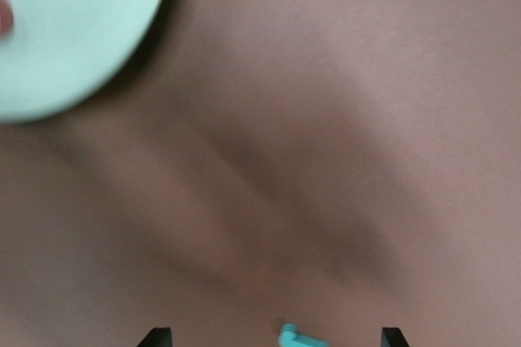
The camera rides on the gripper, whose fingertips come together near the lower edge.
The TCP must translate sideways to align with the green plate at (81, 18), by 97 millimetres to the left.
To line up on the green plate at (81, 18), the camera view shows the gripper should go up.
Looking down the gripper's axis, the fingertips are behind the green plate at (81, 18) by 27 millimetres.
